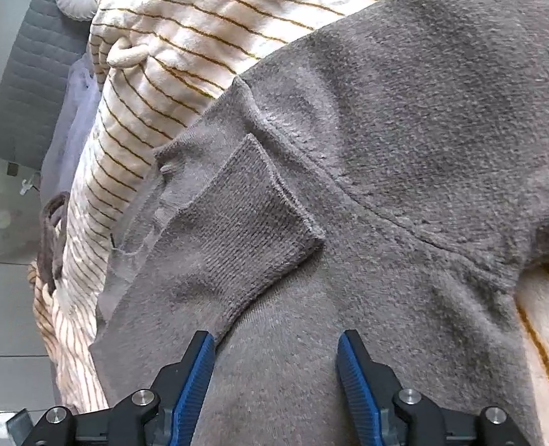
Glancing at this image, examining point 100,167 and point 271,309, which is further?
point 100,167

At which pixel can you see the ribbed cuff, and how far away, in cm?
[233, 230], 18.5 cm

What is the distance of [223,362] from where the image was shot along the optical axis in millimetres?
175

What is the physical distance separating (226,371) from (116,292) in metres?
0.222

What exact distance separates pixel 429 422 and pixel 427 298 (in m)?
0.050

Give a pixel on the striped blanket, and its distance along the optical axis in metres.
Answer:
(193, 35), 0.206 metres

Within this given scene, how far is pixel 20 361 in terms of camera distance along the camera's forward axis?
1.325 meters

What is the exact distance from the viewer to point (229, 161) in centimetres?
19.0

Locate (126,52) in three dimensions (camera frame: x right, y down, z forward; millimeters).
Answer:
(-136, -164, 230)

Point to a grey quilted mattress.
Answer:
[34,51]

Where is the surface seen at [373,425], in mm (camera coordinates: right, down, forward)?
(26, 52, 64)

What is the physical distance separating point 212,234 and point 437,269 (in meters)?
0.140

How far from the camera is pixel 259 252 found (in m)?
0.168

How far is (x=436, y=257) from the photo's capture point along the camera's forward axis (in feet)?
0.328

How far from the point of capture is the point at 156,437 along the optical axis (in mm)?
59

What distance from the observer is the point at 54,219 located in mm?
580

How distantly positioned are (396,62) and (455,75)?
0.098ft

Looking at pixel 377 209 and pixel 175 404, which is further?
pixel 377 209

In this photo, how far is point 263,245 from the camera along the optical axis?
167 millimetres

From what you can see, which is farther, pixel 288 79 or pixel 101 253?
pixel 101 253
